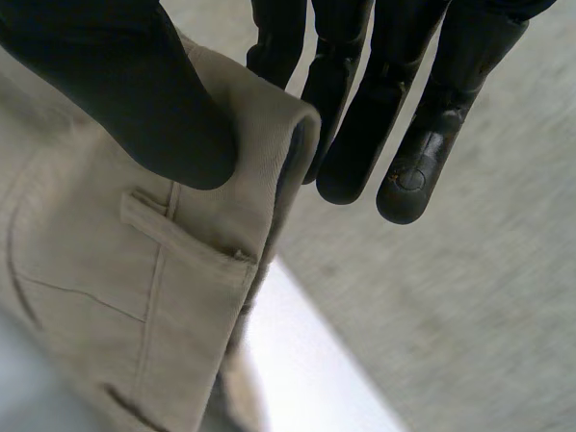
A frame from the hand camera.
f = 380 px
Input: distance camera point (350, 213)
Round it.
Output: 71 centimeters
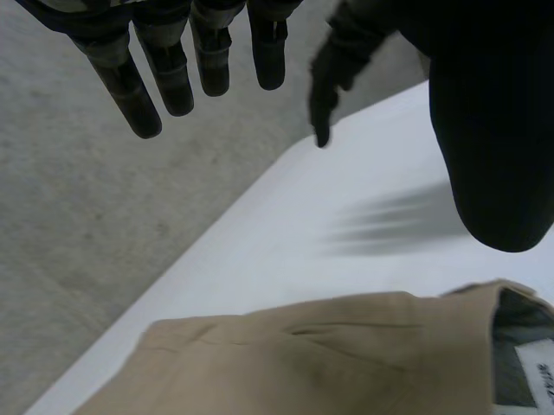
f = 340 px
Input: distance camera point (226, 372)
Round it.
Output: 27 centimeters
